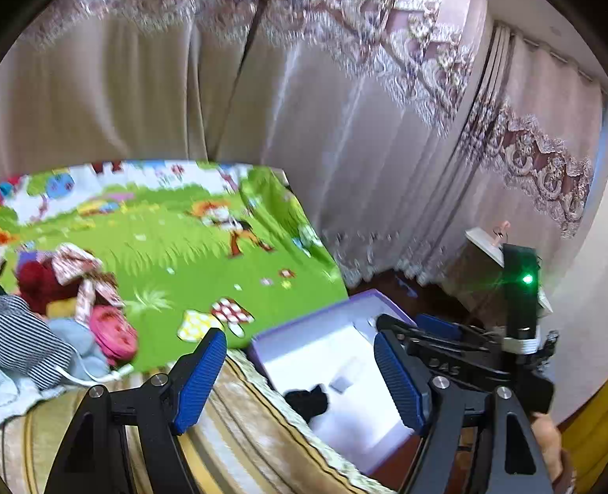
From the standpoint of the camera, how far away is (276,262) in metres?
0.476

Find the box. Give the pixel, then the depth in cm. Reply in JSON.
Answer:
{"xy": [303, 321], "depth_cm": 36.7}

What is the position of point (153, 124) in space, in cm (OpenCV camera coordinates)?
(-41.5, -35.4, 52.3)

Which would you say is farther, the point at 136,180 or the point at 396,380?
the point at 136,180

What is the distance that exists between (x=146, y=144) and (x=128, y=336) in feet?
1.930

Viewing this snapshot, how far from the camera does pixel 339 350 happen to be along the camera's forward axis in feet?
1.505

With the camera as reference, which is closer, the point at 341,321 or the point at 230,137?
the point at 341,321

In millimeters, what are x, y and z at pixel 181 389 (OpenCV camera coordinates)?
(-40, 46, 62)

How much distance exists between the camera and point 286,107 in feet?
2.181

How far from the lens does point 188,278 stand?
1.185 ft

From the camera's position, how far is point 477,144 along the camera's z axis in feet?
3.964

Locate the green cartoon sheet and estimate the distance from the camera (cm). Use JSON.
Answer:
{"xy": [185, 250], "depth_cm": 41.7}

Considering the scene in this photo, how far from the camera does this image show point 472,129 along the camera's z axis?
1.191m

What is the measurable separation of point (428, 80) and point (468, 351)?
43.89 inches

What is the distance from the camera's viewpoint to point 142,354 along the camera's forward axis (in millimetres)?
226

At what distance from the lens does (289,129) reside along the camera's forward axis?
2.340 feet

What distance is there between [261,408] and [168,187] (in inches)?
25.66

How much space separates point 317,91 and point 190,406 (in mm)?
803

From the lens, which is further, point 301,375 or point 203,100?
point 203,100
